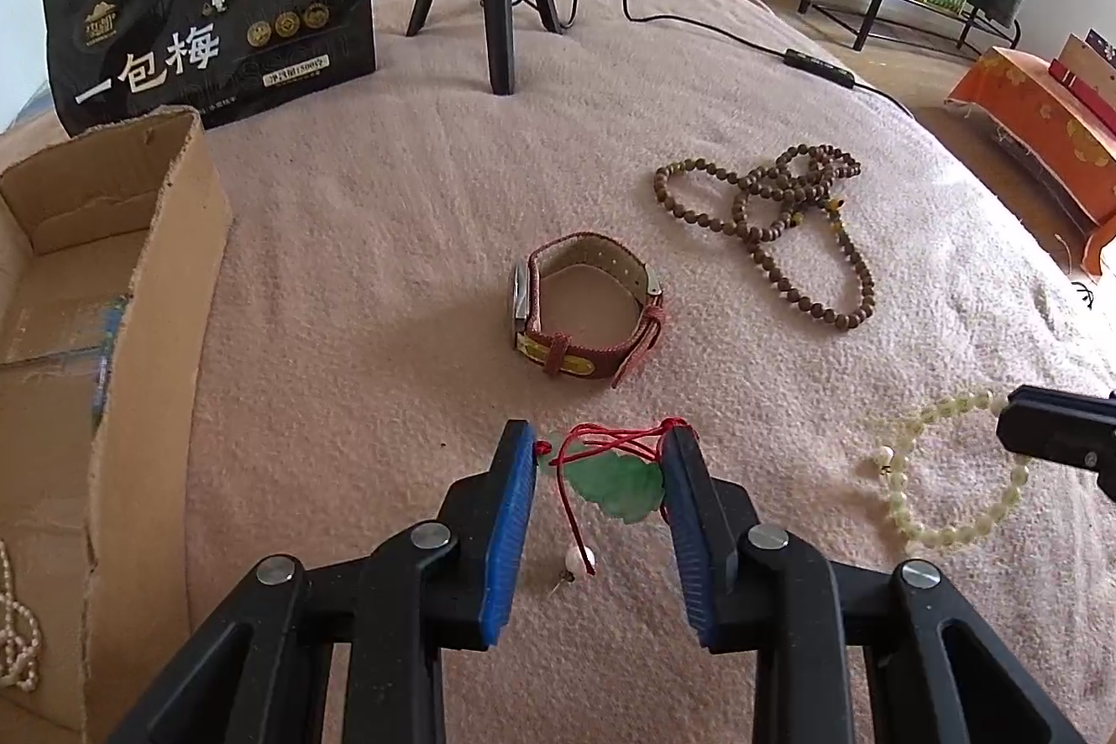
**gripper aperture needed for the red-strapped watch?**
5.3 centimeters

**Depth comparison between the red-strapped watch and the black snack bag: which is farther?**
the black snack bag

